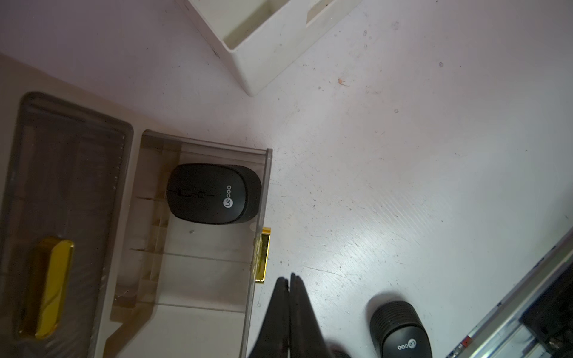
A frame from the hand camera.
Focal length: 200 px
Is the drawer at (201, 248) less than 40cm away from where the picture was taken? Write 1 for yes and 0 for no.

1

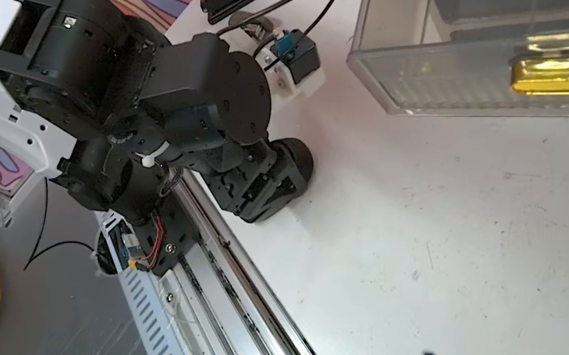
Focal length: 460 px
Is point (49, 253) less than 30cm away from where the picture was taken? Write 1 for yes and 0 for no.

0

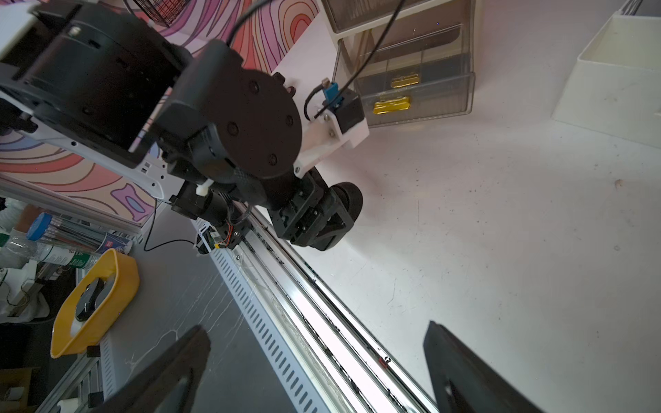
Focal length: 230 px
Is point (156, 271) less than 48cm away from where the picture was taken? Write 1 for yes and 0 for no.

0

